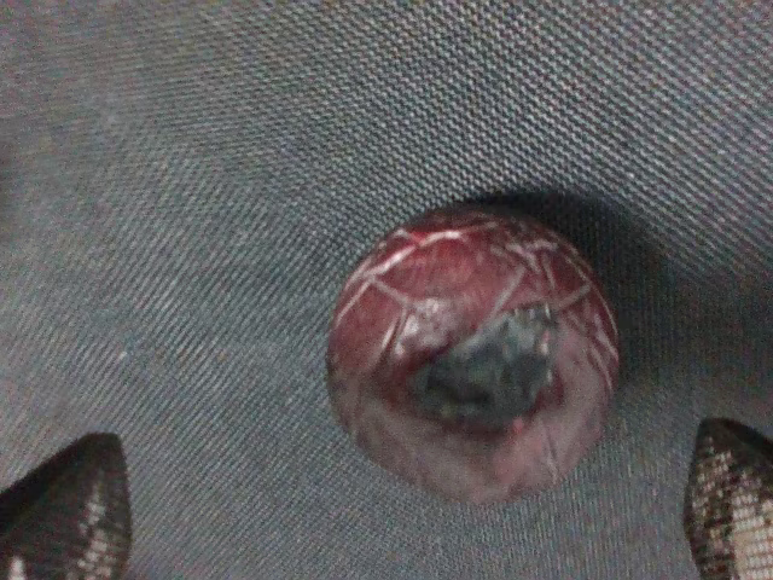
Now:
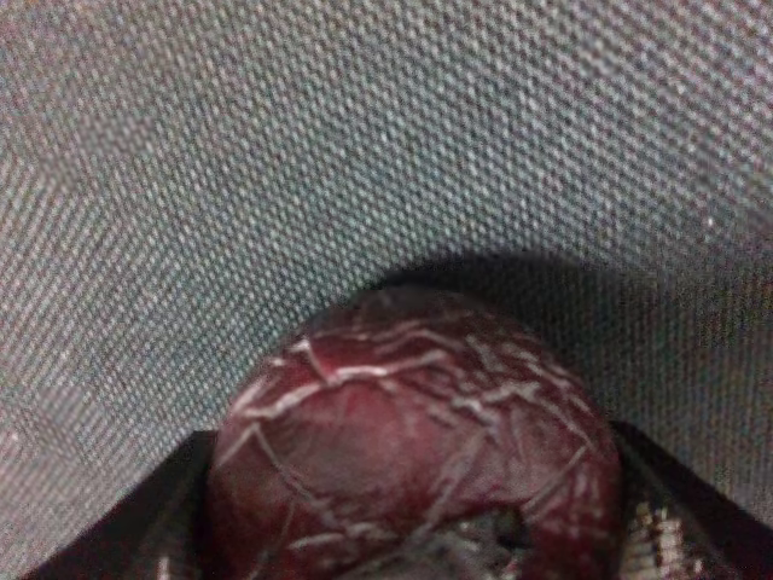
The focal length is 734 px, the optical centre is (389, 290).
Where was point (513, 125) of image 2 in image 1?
[499, 105]
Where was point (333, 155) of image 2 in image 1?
[378, 126]
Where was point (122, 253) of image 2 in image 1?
[226, 199]
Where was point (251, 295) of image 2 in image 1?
[314, 233]
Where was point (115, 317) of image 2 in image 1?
[215, 250]
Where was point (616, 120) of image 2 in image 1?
[567, 102]
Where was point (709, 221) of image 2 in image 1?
[633, 175]
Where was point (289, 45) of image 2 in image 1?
[353, 51]
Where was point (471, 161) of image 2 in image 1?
[471, 131]
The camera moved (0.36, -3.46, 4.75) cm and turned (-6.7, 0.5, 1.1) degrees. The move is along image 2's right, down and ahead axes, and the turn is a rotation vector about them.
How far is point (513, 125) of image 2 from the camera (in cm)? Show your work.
In image 1: (499, 105)
Lens distortion: small
Without the rotation = (499, 105) rotated by (6.7, -0.5, -1.1) degrees = (492, 9)
Parallax in y = 9 - 125 = -116 px
Pixels from centre = 9 - 290 = -281 px
Depth = (focal length · move down - pixels from centre · move ahead) / parallax = (734 · (-3.46) - (-281) · 4.75) / (-116) = (-2539.64 - (-1334.75)) / (-116) = -1204.89 / (-116) = 10.4 cm
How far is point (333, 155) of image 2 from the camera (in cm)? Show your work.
In image 1: (378, 126)
Lens distortion: small
Without the rotation = (378, 126) rotated by (6.7, -0.5, -1.1) degrees = (367, 33)
Parallax in y = 33 - 155 = -122 px
Pixels from centre = 33 - 290 = -257 px
Depth = (focal length · move down - pixels from centre · move ahead) / parallax = (734 · (-3.46) - (-257) · 4.75) / (-122) = (-2539.64 - (-1220.75)) / (-122) = -1318.89 / (-122) = 10.8 cm
